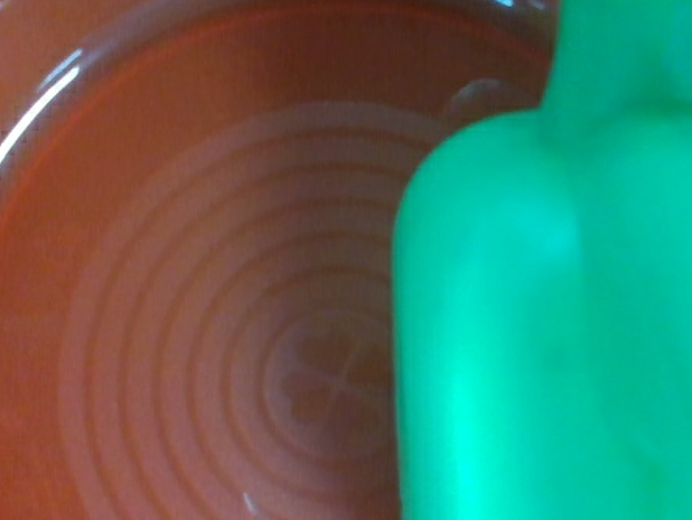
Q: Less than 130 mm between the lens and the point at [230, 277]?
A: No.
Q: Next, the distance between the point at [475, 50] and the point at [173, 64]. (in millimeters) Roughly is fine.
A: 59 mm.
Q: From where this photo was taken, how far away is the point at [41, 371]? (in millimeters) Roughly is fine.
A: 192 mm.
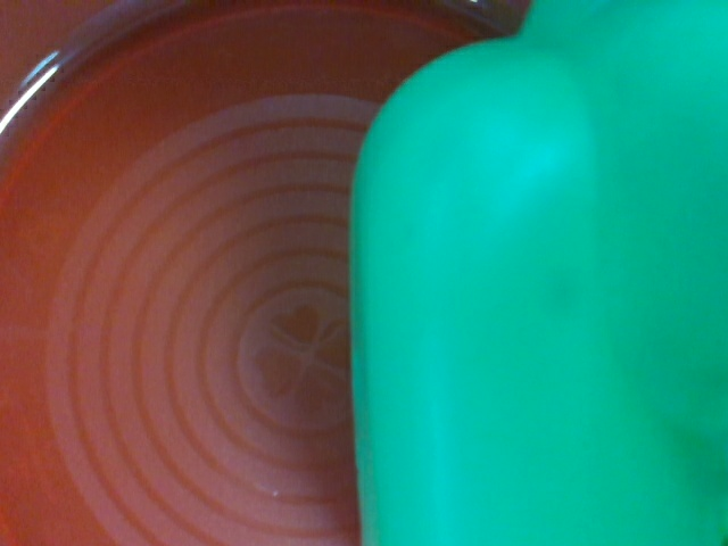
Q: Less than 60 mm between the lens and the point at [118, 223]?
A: No.
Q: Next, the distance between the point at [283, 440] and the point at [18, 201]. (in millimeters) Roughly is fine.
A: 75 mm.
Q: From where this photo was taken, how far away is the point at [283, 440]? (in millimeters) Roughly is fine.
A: 146 mm.
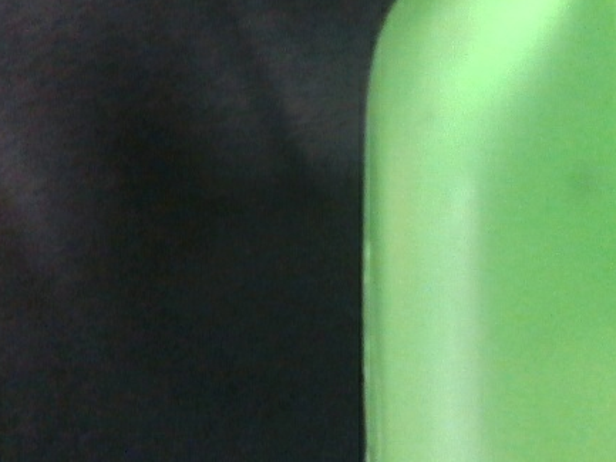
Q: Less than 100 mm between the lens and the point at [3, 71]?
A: No.
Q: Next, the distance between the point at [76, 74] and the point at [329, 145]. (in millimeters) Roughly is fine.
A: 70 mm.
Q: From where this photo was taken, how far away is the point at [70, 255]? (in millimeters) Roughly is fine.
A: 235 mm.
